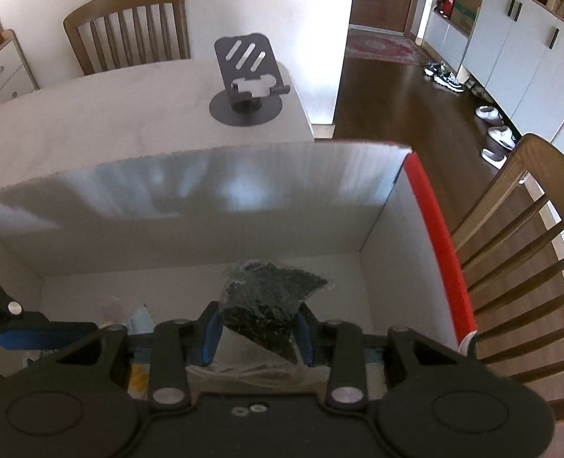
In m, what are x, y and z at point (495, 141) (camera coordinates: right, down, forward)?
(1.352, -0.557, 1.508)

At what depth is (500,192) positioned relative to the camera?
0.437m

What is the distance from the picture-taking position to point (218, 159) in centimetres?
13.6

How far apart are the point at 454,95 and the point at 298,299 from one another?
2275mm

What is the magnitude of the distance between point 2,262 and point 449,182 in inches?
61.98

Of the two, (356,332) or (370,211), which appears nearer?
(356,332)

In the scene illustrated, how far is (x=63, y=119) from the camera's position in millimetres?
317

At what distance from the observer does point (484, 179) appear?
53.21 inches

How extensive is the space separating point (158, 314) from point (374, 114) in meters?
1.627

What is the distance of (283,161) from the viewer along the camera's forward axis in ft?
0.466

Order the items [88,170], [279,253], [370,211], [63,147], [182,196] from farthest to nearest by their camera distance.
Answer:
[63,147], [279,253], [370,211], [182,196], [88,170]

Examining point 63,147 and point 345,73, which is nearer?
point 63,147

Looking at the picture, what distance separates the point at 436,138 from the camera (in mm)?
1486

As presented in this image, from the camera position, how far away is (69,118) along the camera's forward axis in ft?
1.038

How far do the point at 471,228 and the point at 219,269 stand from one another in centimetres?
53.4

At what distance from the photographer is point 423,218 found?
0.425 feet

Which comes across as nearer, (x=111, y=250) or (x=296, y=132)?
(x=111, y=250)

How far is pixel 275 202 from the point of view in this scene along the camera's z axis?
0.549ft

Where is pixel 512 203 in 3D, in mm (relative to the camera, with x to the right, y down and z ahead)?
(1218, -144, 1255)

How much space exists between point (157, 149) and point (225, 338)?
20.2 centimetres

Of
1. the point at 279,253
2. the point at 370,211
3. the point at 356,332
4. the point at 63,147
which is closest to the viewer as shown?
the point at 356,332

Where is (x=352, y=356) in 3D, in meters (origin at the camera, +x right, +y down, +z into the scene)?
(0.019, 0.034, 0.075)

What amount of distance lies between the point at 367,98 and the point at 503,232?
139.4 cm
